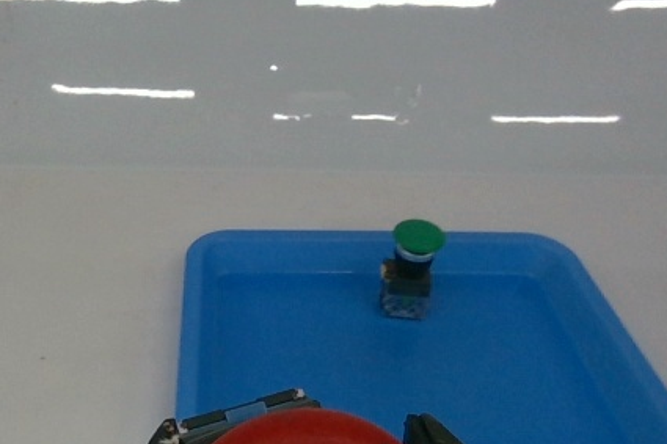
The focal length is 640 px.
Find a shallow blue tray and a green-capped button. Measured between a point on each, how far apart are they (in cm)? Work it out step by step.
Shallow blue tray: pixel (524, 361), depth ≈ 47.7 cm
Green-capped button: pixel (416, 236), depth ≈ 46.5 cm
Offset across the image ≈ 12.6 cm
Depth offset = 47.7 − 46.5 = 1.2 cm
Total distance = √(offset across the image² + depth offset²) = √(12.6² + 1.2²) = 12.7 cm
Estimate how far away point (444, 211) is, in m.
0.63
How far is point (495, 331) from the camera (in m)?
0.50
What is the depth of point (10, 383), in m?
0.46
